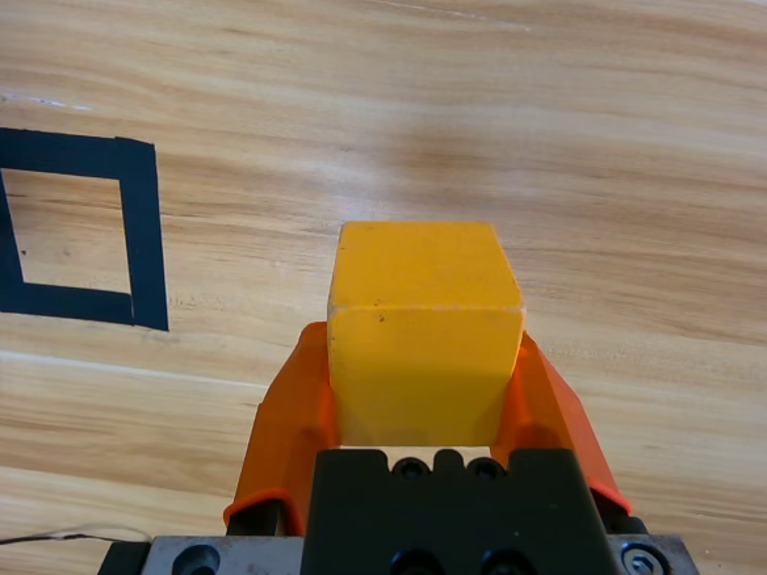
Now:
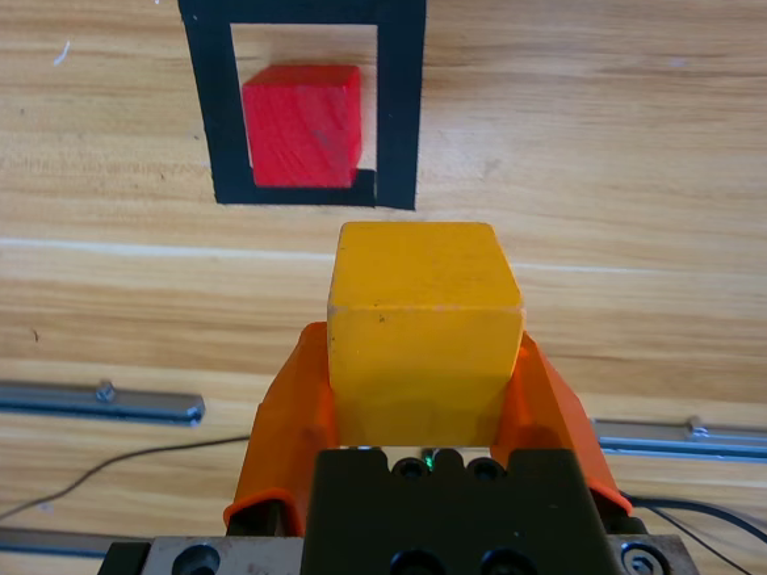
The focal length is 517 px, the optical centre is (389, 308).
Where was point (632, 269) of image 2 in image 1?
hidden
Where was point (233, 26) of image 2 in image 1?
[2, 170]
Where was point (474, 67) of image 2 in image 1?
[201, 219]
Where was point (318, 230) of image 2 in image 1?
[87, 341]
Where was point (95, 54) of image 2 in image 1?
out of view
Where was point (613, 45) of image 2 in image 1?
[310, 211]
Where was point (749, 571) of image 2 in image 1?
out of view
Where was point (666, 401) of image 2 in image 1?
hidden
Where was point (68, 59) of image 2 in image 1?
out of view
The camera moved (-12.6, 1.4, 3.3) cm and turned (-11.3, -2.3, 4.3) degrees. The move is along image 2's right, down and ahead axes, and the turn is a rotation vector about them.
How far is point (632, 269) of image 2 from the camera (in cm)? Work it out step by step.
In image 1: hidden, so can't triangulate
Estimated depth ≈ 26.9 cm
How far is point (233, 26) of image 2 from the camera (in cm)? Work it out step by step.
In image 1: (2, 170)
Lens distortion: small
Corrected for the turn = (2, 170) rotated by (11.3, 2.3, -4.3) degrees = (-5, 90)
Disparity in x = -5 − 233 = -238 px
Pixels from centre = -5 − 389 = -394 px
Depth = (focal length × move right − pixels from centre × move ahead) ÷ disparity = (517 × (-12.6) − (-394) × 3.3) ÷ (-238) = (-6514.2 − (-1300.2)) ÷ (-238) = -5214 ÷ (-238) = 21.9 cm
